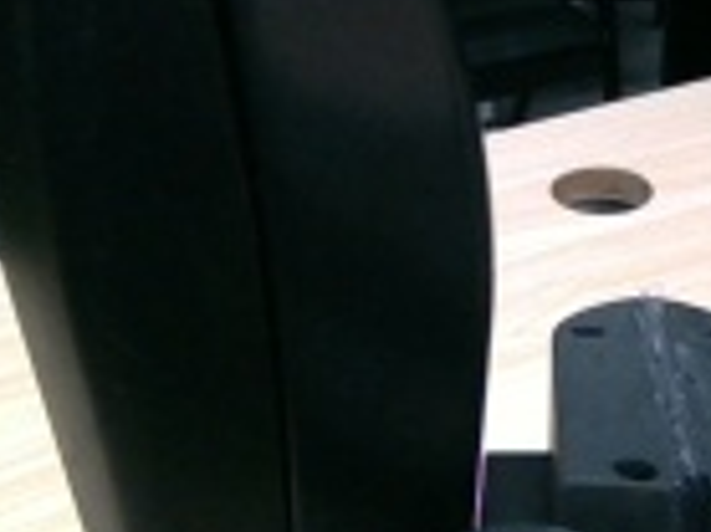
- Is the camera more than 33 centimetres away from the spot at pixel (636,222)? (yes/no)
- yes
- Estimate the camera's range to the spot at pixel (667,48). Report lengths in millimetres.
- 1560 millimetres
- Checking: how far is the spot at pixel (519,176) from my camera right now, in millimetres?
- 559 millimetres
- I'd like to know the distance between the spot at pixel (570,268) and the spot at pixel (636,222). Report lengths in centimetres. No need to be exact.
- 5 centimetres
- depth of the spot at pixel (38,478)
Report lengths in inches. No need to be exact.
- 16 inches
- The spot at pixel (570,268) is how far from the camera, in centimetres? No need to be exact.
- 48 centimetres
